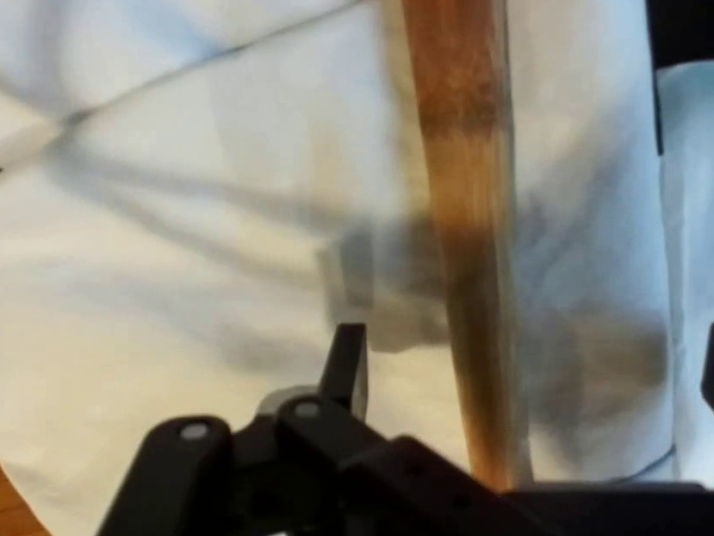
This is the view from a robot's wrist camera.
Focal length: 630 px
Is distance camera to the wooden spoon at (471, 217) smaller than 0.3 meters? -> Yes
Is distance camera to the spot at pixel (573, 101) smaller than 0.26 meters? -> Yes
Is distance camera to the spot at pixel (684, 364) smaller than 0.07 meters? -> No
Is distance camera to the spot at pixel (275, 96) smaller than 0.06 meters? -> No
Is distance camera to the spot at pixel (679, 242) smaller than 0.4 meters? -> Yes
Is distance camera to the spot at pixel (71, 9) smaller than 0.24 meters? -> Yes
